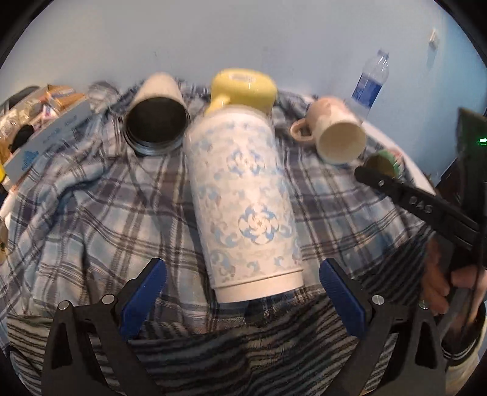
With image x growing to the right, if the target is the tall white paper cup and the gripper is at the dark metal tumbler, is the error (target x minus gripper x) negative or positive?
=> positive
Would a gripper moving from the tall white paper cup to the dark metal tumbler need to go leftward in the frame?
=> yes
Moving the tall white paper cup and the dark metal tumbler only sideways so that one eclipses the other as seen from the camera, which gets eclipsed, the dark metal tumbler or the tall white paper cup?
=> the dark metal tumbler
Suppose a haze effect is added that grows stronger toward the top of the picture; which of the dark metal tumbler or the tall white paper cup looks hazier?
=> the dark metal tumbler
